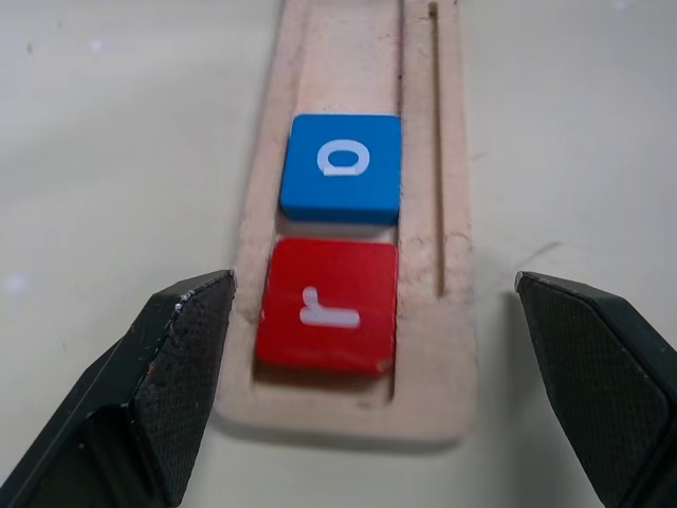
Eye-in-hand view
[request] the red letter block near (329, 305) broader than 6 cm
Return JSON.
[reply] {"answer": false}
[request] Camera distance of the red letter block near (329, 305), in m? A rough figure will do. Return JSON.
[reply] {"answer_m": 0.10}
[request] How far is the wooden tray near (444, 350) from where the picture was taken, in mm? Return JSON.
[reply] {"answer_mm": 96}
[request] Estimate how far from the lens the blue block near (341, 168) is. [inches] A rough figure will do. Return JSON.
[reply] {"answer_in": 4}
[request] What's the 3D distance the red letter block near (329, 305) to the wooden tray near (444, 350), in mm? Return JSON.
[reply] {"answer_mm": 28}
